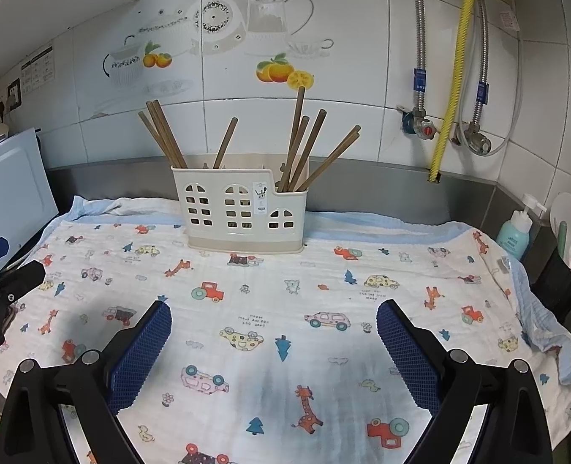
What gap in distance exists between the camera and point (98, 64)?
1.174 ft

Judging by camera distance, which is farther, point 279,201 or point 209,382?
point 279,201

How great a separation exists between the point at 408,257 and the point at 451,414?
401 mm

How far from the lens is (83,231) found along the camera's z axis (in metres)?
0.438

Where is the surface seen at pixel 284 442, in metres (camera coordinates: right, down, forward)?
(0.002, 0.194, 0.183)

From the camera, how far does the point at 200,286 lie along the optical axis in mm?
347

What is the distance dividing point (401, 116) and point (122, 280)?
559mm

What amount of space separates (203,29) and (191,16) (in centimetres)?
3.9

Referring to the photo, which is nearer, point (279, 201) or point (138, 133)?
point (279, 201)

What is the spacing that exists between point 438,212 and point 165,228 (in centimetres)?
56.1

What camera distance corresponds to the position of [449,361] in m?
0.064

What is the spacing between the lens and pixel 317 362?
10.19 inches

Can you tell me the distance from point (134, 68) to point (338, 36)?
1.278ft

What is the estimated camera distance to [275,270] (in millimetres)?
381

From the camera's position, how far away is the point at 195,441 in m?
0.174

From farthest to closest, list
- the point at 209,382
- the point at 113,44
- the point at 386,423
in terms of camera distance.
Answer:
the point at 113,44, the point at 209,382, the point at 386,423

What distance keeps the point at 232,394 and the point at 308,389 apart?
0.078 metres

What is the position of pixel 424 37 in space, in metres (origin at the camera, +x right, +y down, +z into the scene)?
(0.236, -0.318, 0.293)

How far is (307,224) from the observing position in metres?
0.479

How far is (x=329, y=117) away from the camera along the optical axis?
431 millimetres

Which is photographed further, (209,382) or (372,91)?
(372,91)

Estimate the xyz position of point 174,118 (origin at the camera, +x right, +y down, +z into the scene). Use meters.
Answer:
(-0.215, -0.222, 0.440)

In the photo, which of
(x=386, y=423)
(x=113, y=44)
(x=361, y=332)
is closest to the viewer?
(x=386, y=423)
